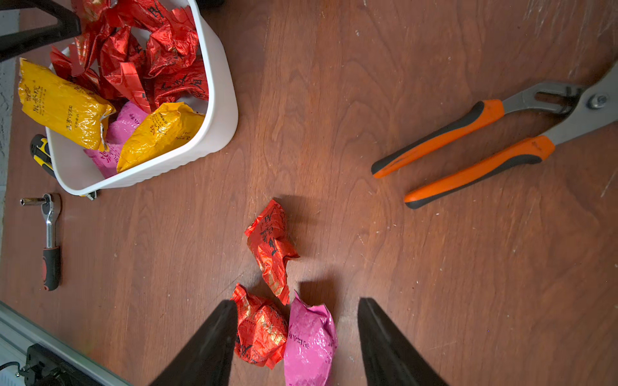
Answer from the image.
- Quick sanity check: pixel (374,269) more than 88 mm out from the camera?
(A) Yes (B) No
- (A) Yes
- Which lies at a shorter distance from the camera: pixel (387,94) or pixel (220,347)?
(A) pixel (387,94) (B) pixel (220,347)
- (B) pixel (220,347)
- Hey, which is nearer the camera, pixel (528,265) or pixel (155,209)?
(A) pixel (155,209) (B) pixel (528,265)
- (B) pixel (528,265)
- Find the distance between pixel (102,261) and the camera.
(A) 337 mm (B) 225 mm
- (A) 337 mm
- Need depth of pixel (78,280) from the camera.
(A) 355 mm (B) 169 mm (C) 80 mm
- (A) 355 mm
